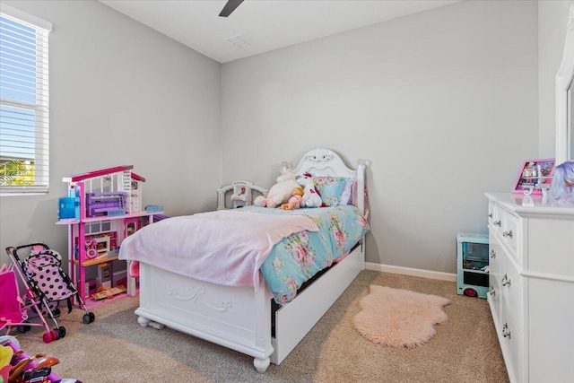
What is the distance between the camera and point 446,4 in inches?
110

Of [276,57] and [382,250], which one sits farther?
[276,57]

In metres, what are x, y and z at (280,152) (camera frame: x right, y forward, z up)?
(-0.09, 3.79, 0.52)

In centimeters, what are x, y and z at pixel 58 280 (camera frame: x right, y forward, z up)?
(-169, 209, -66)

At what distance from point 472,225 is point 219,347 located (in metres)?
2.52

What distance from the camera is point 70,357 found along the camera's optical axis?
162cm

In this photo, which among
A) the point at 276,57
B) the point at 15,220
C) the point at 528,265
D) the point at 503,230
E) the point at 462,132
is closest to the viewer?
the point at 528,265

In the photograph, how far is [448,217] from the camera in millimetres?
2834

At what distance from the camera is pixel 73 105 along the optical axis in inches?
99.3

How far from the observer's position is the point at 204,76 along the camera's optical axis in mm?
3941

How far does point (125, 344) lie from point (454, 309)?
2364 mm

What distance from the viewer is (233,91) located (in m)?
4.14

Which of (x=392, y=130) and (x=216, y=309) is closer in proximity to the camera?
(x=216, y=309)

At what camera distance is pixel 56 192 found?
242cm

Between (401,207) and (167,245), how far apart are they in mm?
2375

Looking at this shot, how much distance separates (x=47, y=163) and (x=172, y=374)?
205 centimetres

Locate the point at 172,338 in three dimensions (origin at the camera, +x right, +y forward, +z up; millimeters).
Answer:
(-734, 1808, -944)

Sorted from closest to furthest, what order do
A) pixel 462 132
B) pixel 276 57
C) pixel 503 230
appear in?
pixel 503 230, pixel 462 132, pixel 276 57

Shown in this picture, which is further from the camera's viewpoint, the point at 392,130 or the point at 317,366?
the point at 392,130

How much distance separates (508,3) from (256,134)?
2967 mm

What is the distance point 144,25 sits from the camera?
3.12m

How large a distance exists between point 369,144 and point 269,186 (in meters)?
1.43

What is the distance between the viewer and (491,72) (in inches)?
104
